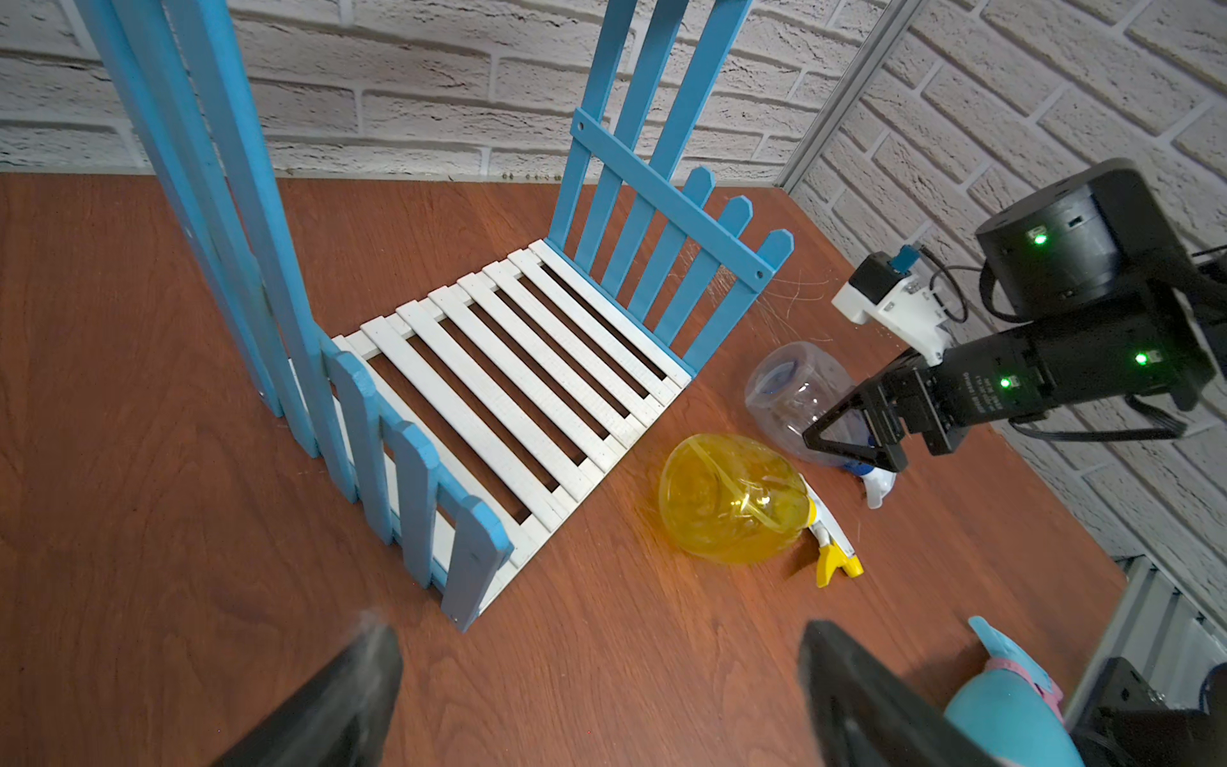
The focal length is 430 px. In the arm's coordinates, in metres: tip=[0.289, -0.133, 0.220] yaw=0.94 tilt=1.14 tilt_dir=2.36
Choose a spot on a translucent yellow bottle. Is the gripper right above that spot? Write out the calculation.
Translucent yellow bottle: pixel (735, 502)
Going straight down, the gripper lands at: (495, 704)
Error right in the picture ≈ 0.136 m
Error up in the picture ≈ 0.104 m
Picture right, in the arm's axes = (cos(yaw), sin(yaw)) = (cos(0.94), sin(0.94)) = (0.590, 0.808)
Picture up, in the arm's axes = (-sin(yaw), cos(yaw)) = (-0.808, 0.590)
Move = error right × picture right + error up × picture up = 0.136 × (0.590, 0.808) + 0.104 × (-0.808, 0.590) = (-0.004, 0.171) m
Goal = tip + move = (0.289, -0.133) + (-0.004, 0.171) = (0.285, 0.038) m
Length of the move = √((-0.004)² + 0.171²) = 0.171 m
Lined up (within 0.02 m)? 0.171 ≥ 0.02, so no
